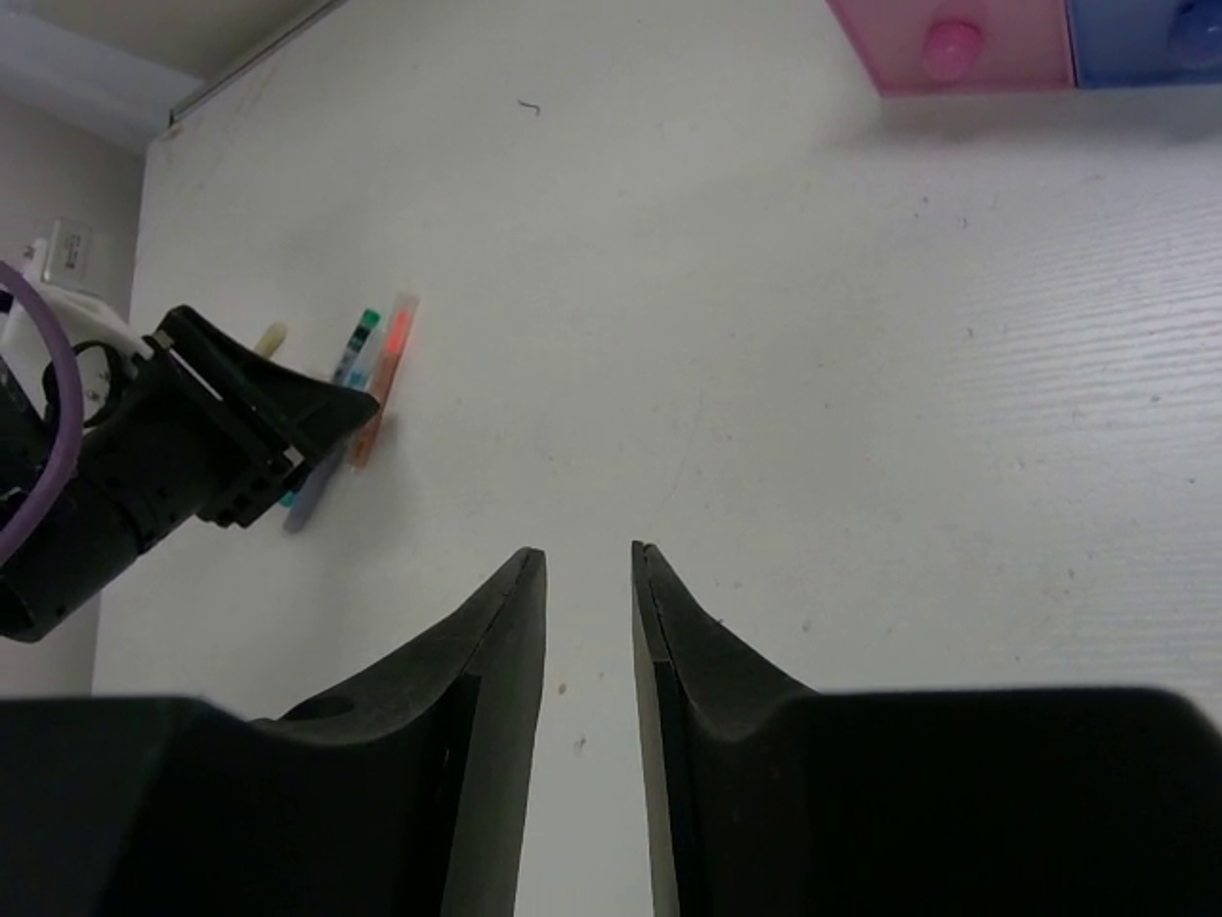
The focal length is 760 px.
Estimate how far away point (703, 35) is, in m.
0.37
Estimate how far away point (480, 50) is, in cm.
47.0
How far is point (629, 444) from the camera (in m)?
0.36
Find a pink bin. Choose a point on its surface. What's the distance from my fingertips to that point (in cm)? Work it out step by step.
Where the fingertips would meet: pixel (588, 561), depth ≈ 14.9 cm
Pink bin: pixel (919, 46), depth ≈ 27.4 cm
Forward = object depth - fingertip depth = 27.4 - 14.9 = 12.5 cm
Right of the fingertips ≈ 11.7 cm
Down from the fingertips ≈ -17.2 cm
Straight-line distance = sqrt(forward^2 + right^2 + down^2) = sqrt(12.5^2 + 11.7^2 + (-17.2)^2) = 24.3 cm
